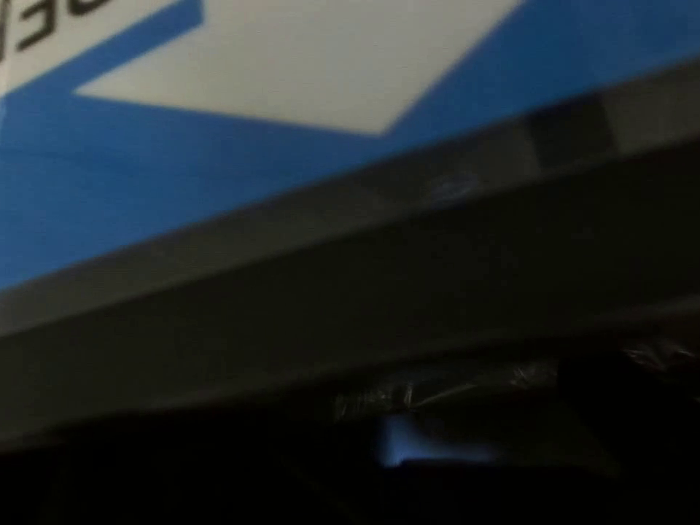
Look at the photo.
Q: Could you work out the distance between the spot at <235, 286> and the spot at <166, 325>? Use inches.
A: 0.5 in
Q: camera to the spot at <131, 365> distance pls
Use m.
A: 0.089 m
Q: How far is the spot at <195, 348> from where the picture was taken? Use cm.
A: 8.6 cm
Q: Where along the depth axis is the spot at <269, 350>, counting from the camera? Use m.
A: 0.083 m
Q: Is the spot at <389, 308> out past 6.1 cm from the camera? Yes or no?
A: Yes
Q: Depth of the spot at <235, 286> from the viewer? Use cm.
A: 8.7 cm
